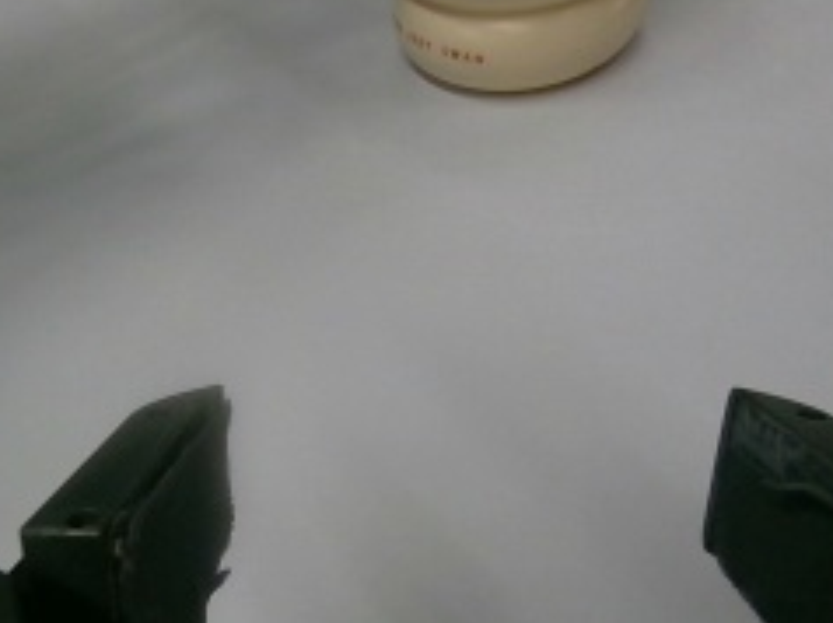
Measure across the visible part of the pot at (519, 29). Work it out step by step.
Actual size ≈ 8.8 cm
Opposite edges: (400, 40), (628, 40)
Apparent size = 628 - 400 = 228 px
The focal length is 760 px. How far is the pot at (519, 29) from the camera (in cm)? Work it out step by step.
Distance from the camera = focal length × actual size / apparent size = 760 × 8.8 / 228 = 29.3 cm
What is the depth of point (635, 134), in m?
0.276
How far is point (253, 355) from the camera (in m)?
0.240
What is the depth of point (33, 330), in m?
0.264
